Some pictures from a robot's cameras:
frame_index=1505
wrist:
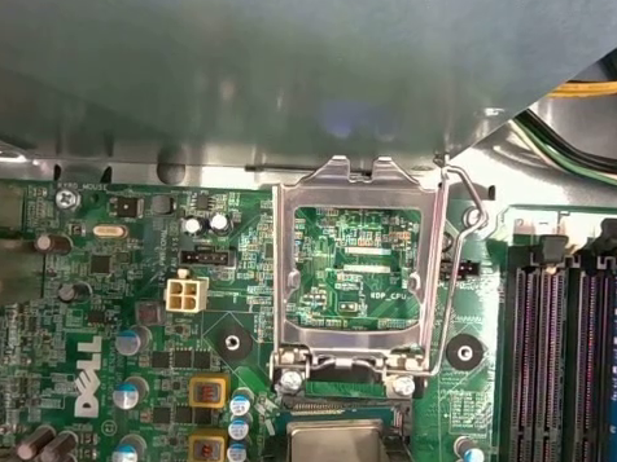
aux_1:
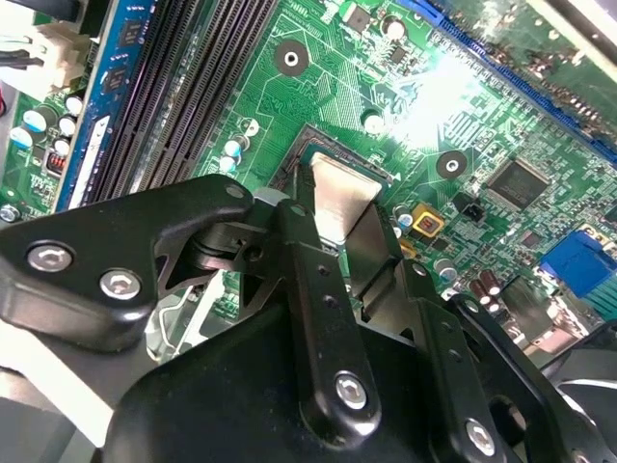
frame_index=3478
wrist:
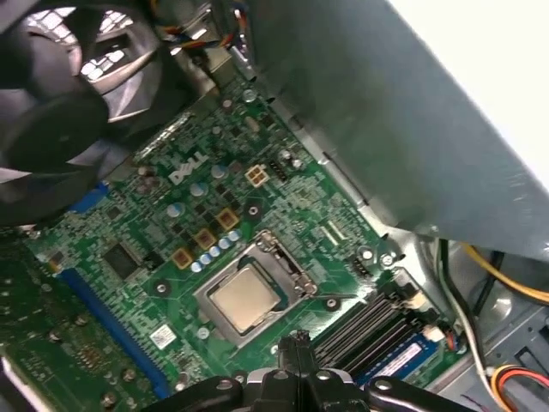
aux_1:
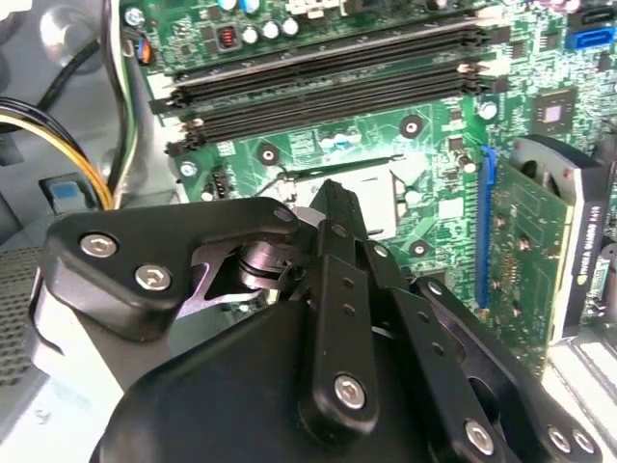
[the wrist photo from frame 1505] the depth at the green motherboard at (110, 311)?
6.5 in
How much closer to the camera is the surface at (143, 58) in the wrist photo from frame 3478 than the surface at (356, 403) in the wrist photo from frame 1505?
1.5 in
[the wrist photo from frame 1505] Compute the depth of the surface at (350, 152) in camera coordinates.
5.7 in
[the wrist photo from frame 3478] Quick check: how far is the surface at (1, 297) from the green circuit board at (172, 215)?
3.5 in
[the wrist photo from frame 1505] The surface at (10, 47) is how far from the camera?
3.1 in
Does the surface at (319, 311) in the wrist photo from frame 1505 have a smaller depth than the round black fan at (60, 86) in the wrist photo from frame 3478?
No
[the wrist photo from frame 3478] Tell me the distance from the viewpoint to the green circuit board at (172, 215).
8.0 in
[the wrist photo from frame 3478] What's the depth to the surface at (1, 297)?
6.2 in
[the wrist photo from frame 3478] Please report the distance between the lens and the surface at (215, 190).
8.3 in
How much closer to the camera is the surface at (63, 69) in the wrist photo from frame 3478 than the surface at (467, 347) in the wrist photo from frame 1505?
2.5 in
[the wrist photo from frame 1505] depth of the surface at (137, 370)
6.5 in
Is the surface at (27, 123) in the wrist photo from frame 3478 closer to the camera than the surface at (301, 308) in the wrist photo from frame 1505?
Yes
